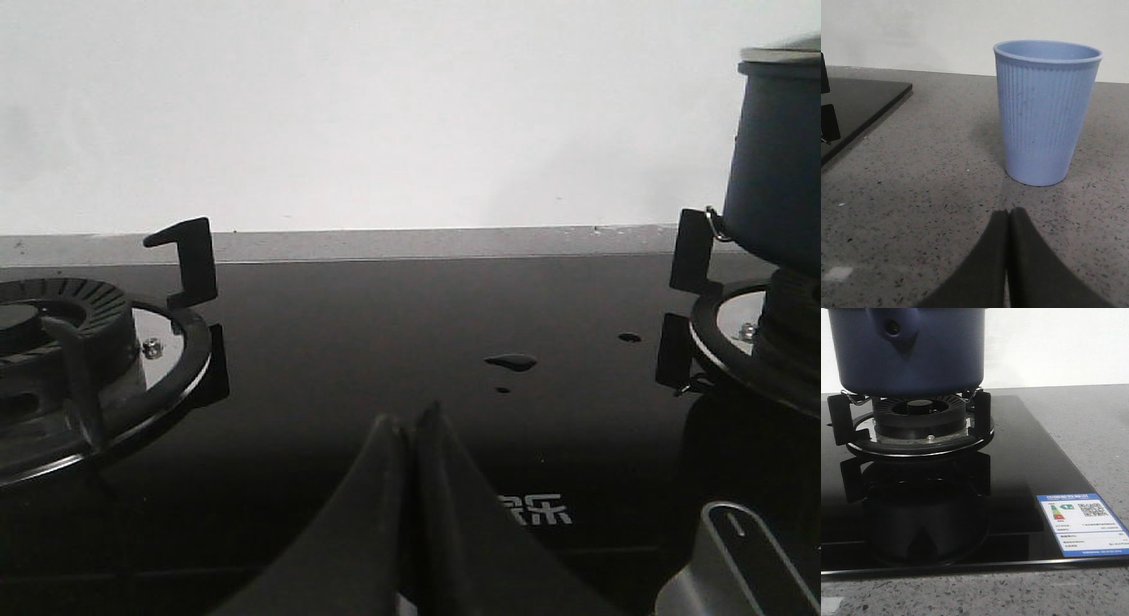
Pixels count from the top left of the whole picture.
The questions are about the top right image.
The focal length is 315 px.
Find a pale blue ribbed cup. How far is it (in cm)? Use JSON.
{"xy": [1046, 111], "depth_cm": 22.4}
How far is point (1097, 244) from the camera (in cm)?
21.0
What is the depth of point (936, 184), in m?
0.26
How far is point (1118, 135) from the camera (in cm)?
37.0
